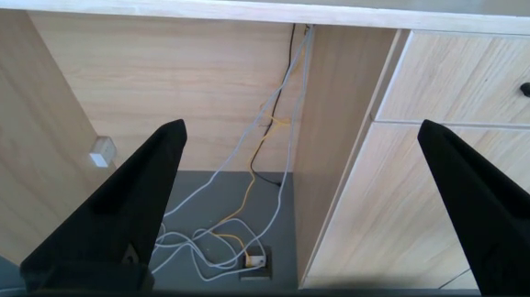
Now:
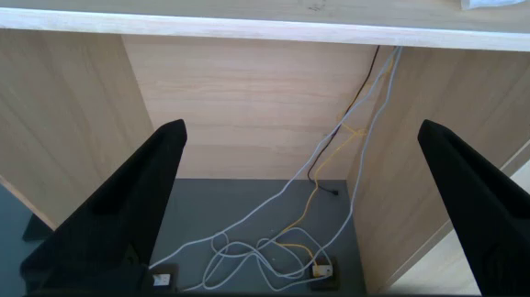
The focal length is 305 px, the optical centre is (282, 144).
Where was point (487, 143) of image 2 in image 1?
[346, 126]
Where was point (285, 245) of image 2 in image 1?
[220, 235]
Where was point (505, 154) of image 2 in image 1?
[353, 136]
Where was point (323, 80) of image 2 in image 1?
[246, 69]
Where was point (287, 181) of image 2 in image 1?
[231, 172]
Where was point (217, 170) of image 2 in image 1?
hidden
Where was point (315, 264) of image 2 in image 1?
[247, 254]
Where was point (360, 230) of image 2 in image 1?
[296, 221]
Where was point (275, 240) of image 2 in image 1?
[211, 231]
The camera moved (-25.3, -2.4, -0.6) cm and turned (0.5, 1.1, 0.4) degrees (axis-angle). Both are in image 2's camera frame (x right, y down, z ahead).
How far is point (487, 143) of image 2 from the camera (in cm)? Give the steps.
In image 1: (346, 126)
Lens distortion: small
Without the rotation = (346, 126) rotated by (-0.5, -1.1, -0.4) degrees = (340, 128)
Parallax in x = 340 - 487 = -147 px
Pixels from centre = 340 - 282 = 58 px
Depth = (focal length × move right - pixels from centre × move ahead) / parallax = (305 × (-25.3) - 58 × (-0.6)) / (-147) = (-7716.5 - (-34.8)) / (-147) = -7681.7 / (-147) = 52.3 cm
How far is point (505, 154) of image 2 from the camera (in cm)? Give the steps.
In image 1: (353, 136)
Lens distortion: small
Without the rotation = (353, 136) rotated by (-0.5, -1.1, -0.4) degrees = (347, 138)
Parallax in x = 347 - 505 = -158 px
Pixels from centre = 347 - 282 = 65 px
Depth = (focal length × move right - pixels from centre × move ahead) / parallax = (305 × (-25.3) - 65 × (-0.6)) / (-158) = (-7716.5 - (-39)) / (-158) = -7677.5 / (-158) = 48.6 cm
